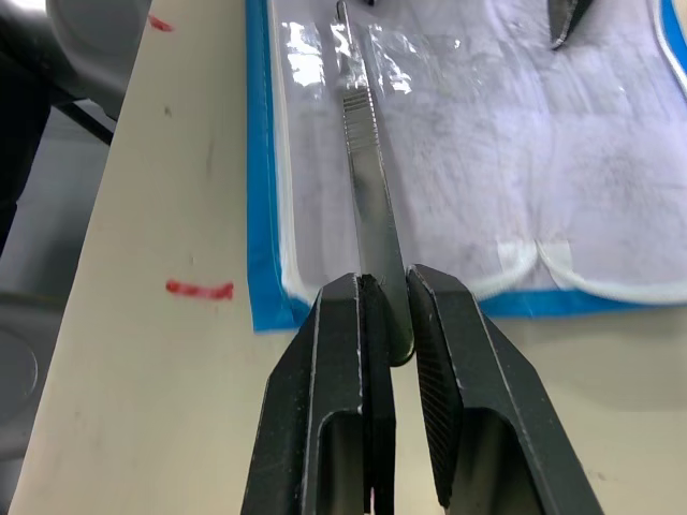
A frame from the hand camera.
Give me the difference in range between the point at (x=660, y=243) and the slim silver instrument at (x=365, y=182), the first being farther. [centimeters]
3.3

Which one is deeper in the image, the point at (x=531, y=98) or the point at (x=210, y=373)?
point at (x=531, y=98)

How far off is the point at (x=152, y=322) from whoever took this picture (centimeters)?
12.9

Is it the point at (x=64, y=45) or the point at (x=560, y=174) that's closer to the camera?
point at (x=560, y=174)

Estimate how far from the lens the point at (x=547, y=227) is. [centimeters]
15.1

